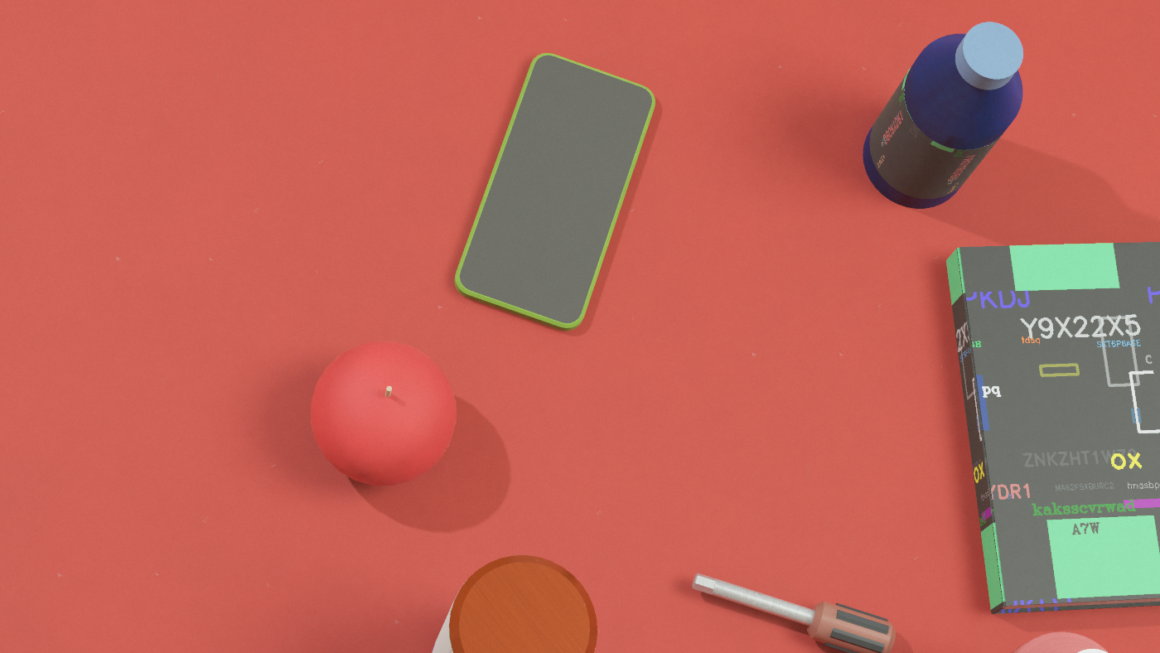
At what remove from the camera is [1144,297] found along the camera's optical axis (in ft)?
4.149

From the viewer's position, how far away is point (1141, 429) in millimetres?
1241

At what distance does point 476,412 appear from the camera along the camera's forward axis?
1218 mm

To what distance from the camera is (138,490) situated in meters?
1.182

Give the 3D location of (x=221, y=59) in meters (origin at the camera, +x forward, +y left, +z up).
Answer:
(1.257, 0.186, 0.139)

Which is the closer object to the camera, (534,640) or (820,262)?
(534,640)

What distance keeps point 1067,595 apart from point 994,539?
4.5 cm

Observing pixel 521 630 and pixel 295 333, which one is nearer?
pixel 521 630

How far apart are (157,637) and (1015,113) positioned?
0.492 meters

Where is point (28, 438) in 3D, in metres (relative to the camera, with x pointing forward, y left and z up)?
(1.182, 0.270, -0.055)

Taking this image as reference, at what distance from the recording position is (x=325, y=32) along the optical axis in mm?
1270

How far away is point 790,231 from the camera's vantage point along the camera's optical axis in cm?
127.2

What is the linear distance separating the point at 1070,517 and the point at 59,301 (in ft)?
1.703

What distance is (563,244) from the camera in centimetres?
124.3

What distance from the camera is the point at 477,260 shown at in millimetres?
1234

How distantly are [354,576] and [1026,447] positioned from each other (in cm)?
34.6
